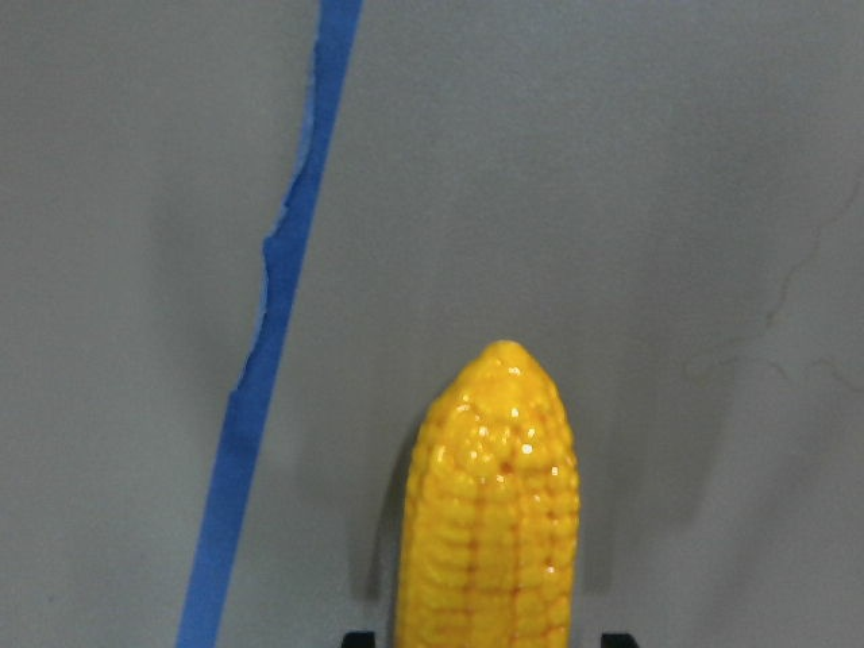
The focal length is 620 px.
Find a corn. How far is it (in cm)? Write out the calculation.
Pixel: (490, 525)
Edges: (406, 491), (577, 503)
Apparent size = sqrt((577 - 406)^2 + (503 - 491)^2) = 171 px
True size: about 3.8 cm
Distance = focal length * true size / apparent size = 620 * 3.8 / 171 = 13.8 cm
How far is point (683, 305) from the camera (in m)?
0.15
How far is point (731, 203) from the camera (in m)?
0.15
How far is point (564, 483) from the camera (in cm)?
13.7
